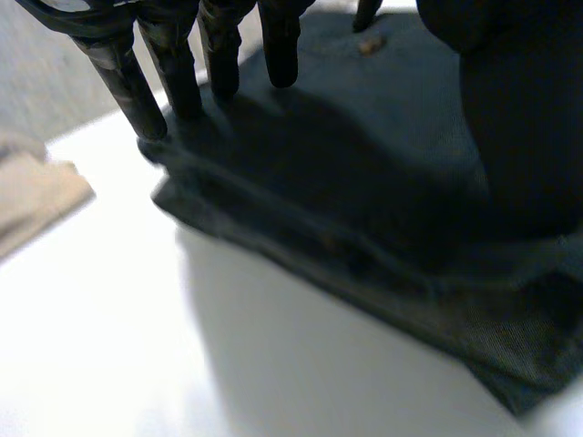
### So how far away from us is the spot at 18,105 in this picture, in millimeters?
577 mm

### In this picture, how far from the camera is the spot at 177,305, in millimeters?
194 mm

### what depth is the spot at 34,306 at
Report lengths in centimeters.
21.4 cm

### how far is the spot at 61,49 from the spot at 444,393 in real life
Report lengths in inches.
27.3 in

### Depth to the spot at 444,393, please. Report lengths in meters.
0.146 m

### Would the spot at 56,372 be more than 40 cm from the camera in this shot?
no

